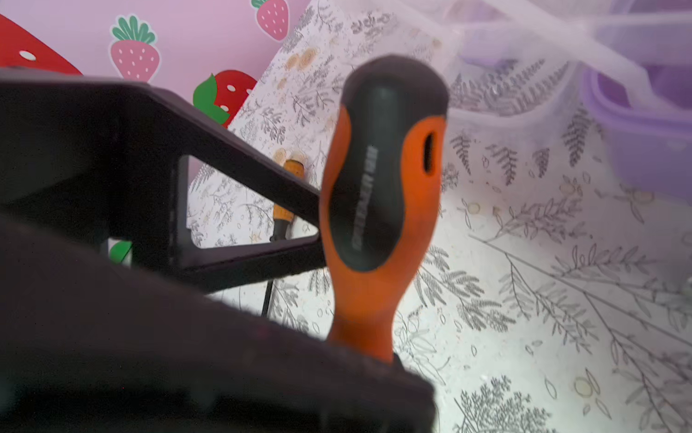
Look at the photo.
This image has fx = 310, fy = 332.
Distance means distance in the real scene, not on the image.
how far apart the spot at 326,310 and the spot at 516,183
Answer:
17.5 centimeters.
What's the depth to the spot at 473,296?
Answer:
19.8 centimeters.
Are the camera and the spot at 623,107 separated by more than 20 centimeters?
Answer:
No.
